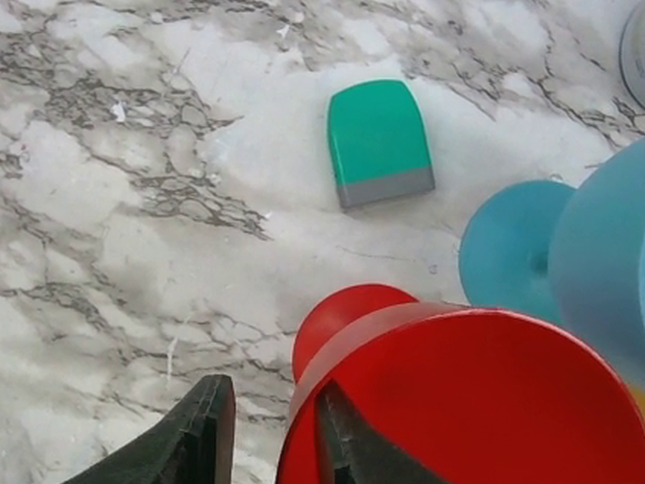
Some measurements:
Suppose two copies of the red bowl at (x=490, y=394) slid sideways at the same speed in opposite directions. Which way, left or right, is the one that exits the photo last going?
Left
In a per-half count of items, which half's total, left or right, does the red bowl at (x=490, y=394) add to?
Right
